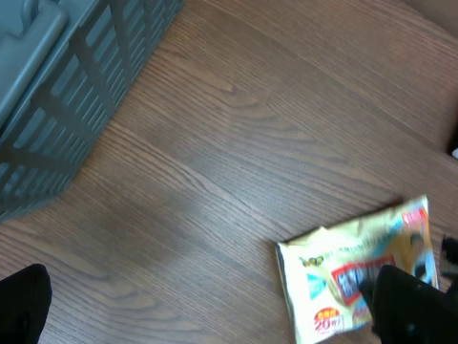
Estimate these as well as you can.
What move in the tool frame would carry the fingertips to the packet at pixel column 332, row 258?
The hand-frame displacement from the fingertips to the packet at pixel column 332, row 258 is 0.162 metres to the right, 0.202 metres down and 0.239 metres forward.

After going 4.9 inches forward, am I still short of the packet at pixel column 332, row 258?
Yes

